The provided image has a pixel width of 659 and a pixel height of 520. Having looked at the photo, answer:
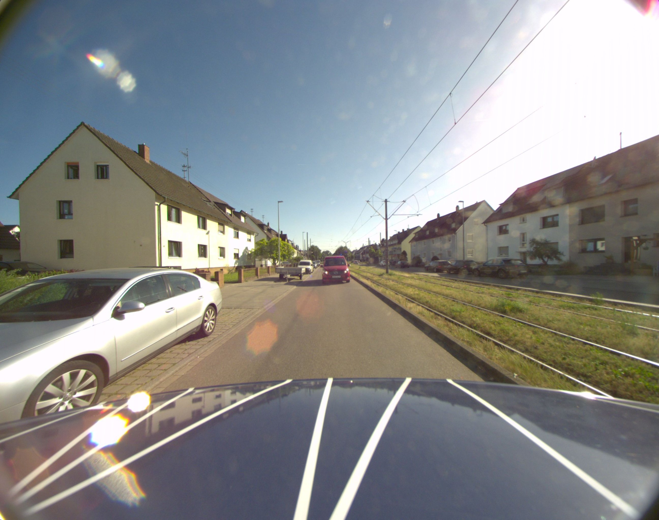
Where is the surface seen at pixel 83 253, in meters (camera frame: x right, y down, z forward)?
(-16.99, -0.61, 15.93)

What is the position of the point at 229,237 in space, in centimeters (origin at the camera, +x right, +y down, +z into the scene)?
(-1226, -309, 2817)

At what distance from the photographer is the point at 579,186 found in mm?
22287

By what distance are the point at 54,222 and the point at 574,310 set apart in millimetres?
27775

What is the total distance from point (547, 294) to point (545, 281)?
789 centimetres

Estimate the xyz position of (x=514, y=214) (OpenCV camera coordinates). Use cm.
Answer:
(2214, -579, 2787)

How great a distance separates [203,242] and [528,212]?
35.0m

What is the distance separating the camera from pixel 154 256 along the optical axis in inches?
629

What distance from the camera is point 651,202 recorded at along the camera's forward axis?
53.6 ft

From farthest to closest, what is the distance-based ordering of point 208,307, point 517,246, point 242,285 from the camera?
point 517,246, point 242,285, point 208,307

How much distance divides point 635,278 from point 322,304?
20879mm

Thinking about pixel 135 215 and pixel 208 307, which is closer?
pixel 208 307

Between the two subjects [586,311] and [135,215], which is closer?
[586,311]

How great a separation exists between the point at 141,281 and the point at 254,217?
162 feet

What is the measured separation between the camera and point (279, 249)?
33500mm

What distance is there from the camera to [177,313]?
380cm

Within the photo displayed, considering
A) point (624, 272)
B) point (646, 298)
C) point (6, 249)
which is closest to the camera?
point (646, 298)

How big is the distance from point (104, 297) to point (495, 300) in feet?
34.5

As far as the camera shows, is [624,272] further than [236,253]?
No

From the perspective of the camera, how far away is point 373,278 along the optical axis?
18.2m

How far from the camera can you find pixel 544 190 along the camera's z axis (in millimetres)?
24743

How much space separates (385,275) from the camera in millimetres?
20992

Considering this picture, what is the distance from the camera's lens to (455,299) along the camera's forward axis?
8625 millimetres
